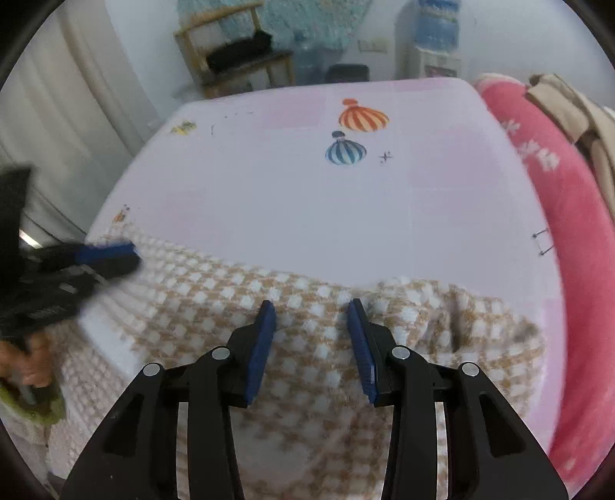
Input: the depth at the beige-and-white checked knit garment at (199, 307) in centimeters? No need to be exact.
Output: 13 centimeters.
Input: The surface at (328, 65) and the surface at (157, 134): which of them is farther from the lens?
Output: The surface at (328, 65).
